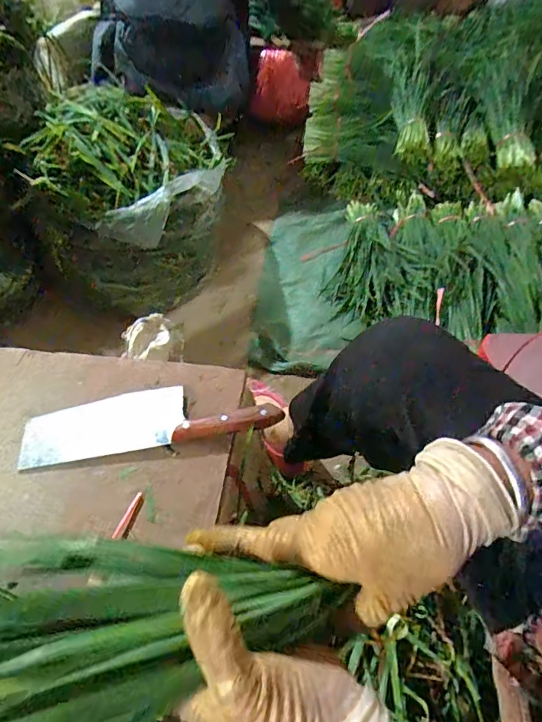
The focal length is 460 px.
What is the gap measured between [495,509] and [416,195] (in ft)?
4.337

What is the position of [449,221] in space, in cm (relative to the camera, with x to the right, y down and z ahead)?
(49.7, -38.9, 126.5)

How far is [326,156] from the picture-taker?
145.3 centimetres

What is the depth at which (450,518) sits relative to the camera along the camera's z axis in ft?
0.844

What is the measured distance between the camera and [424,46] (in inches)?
59.71

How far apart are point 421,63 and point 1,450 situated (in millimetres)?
1742

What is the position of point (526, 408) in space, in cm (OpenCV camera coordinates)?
(16.6, 3.1, 29.5)

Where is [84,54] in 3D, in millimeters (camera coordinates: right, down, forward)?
(-512, -842, 1250)

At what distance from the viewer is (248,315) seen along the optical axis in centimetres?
116.8

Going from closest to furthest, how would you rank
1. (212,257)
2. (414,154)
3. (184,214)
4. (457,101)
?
1. (184,214)
2. (212,257)
3. (414,154)
4. (457,101)

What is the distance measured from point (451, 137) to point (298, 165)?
0.460 m

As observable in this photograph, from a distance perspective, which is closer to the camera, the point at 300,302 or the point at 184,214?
the point at 184,214

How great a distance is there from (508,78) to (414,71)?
30.5cm

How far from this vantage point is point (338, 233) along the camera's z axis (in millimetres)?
1324

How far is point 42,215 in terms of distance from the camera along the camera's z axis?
0.978m

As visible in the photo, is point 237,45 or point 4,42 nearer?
point 4,42

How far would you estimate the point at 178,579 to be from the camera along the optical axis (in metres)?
0.247

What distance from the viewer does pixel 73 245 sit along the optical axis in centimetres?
102.2

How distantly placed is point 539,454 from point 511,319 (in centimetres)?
84.4

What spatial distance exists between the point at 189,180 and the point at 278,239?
0.386 metres

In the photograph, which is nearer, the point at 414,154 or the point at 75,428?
the point at 75,428

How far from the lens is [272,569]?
0.872 ft

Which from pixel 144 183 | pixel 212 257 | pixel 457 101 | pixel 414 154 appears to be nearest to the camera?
pixel 144 183
